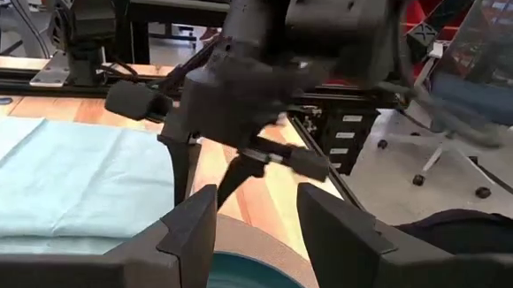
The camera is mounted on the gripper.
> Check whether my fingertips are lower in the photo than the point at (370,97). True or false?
true
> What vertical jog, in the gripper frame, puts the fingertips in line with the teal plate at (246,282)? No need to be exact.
down by 0.13 metres
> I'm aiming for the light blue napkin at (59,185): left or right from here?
left
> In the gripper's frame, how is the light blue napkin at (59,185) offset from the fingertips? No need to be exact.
left by 0.21 metres, down by 0.09 metres and forward by 0.19 metres
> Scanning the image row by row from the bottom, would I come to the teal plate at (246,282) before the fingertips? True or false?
true
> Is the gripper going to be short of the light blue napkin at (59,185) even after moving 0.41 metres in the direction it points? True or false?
false
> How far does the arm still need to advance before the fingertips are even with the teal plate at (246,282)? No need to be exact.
0.09 metres
